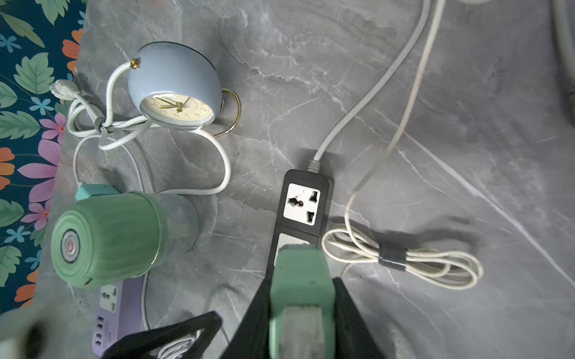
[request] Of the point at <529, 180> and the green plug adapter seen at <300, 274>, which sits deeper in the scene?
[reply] the point at <529, 180>
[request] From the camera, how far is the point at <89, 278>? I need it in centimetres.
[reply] 17.8 centimeters
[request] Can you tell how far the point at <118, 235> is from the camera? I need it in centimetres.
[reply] 18.8 centimeters
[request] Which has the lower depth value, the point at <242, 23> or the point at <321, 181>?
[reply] the point at <321, 181>
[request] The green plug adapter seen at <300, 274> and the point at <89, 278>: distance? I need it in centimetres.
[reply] 21.4 centimeters
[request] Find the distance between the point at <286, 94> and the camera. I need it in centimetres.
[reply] 24.9 centimeters
